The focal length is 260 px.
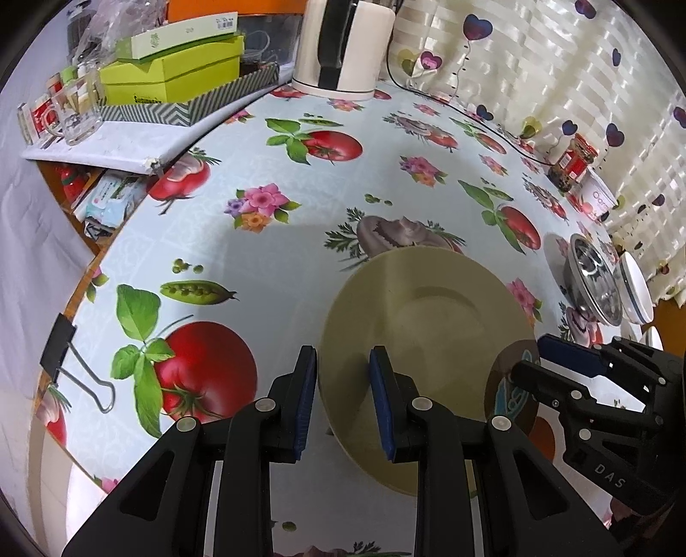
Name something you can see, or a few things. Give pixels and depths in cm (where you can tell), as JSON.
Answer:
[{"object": "wide beige plate", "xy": [429, 326], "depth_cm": 14.6}, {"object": "smaller dark translucent plate", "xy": [510, 381], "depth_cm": 13.4}, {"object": "steel bowl", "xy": [594, 279]}, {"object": "binder clip", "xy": [64, 347]}]

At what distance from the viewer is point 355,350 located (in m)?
0.126

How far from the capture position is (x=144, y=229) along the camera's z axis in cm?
16.7

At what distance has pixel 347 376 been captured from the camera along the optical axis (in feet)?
0.387

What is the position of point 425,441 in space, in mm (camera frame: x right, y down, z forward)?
(24, 43, 63)

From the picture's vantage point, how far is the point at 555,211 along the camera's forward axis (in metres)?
0.323

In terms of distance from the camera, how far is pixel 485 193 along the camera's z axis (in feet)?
0.904

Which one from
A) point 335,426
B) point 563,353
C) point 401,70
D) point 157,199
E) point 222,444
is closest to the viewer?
point 222,444

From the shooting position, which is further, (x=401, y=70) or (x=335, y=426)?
(x=401, y=70)

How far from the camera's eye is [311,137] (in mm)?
259

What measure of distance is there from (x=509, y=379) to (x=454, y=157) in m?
0.294

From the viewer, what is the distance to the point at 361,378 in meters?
0.121

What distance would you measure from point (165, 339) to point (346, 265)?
0.433 feet

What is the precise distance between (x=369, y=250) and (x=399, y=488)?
0.157 meters

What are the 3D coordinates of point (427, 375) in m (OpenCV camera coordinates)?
(0.049, 0.049, 0.136)

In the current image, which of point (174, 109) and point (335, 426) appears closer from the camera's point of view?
point (335, 426)

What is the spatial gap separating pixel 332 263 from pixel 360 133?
19.8 centimetres

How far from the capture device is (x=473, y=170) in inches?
11.75
